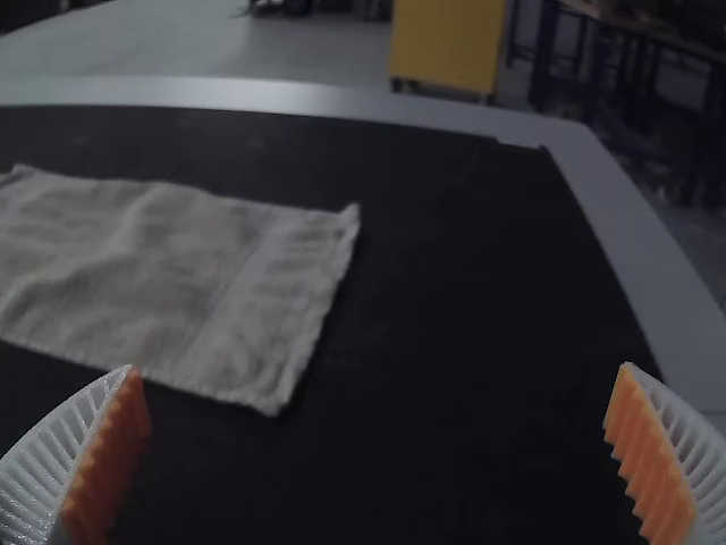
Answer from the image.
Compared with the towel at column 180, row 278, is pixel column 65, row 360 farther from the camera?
no
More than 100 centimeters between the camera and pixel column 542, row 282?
no
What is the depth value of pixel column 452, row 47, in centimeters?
317.5
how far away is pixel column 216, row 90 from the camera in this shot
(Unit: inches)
38.9
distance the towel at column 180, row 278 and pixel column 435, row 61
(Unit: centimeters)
307.9
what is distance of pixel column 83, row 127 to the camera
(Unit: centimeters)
78.9
